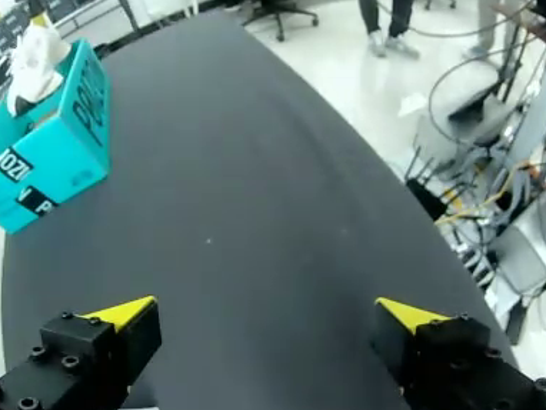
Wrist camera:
Along the viewing direction, how far away is the shoebox seen at column 45, row 145?

37.0cm

Which one's further back, point column 162, row 322 or point column 436, row 63?

Point column 436, row 63

Quick check: how far is point column 125, row 300 from the shoebox seen at column 45, row 145?

27.4cm

